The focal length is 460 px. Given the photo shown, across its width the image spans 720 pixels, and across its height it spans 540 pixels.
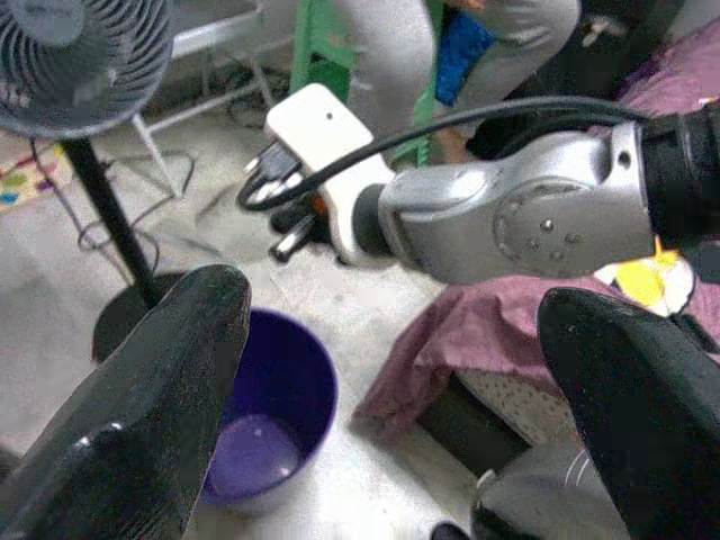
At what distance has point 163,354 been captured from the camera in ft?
0.211

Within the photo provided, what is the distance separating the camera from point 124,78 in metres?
0.525

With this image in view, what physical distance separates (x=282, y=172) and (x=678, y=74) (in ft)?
3.497

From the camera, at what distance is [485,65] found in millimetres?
1032

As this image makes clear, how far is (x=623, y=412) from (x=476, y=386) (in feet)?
2.211

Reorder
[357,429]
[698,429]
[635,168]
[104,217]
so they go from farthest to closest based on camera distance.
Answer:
[357,429], [104,217], [635,168], [698,429]

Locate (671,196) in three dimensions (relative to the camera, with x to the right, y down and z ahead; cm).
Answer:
(11.9, -2.9, 17.7)

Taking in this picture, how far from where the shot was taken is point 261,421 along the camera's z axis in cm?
85.6

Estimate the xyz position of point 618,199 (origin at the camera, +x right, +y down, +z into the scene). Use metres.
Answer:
(0.102, -0.029, 0.183)

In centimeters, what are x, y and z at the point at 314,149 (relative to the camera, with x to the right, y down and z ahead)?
(-2.9, -6.9, 25.9)

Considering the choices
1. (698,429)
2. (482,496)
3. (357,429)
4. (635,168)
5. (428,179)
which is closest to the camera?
(698,429)

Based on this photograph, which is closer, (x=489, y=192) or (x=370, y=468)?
(x=489, y=192)

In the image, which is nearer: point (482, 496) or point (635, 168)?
point (635, 168)

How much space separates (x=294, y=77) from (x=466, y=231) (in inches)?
43.49

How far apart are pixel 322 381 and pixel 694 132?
0.607 metres

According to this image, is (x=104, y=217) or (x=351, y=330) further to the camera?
(x=351, y=330)

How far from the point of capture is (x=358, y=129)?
0.275 m

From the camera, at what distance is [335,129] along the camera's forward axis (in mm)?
267

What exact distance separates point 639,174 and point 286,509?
0.799 meters

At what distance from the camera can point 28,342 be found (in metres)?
0.908

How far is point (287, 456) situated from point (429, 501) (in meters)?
0.270

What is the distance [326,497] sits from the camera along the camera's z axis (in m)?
0.811

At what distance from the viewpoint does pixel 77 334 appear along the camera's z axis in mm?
931
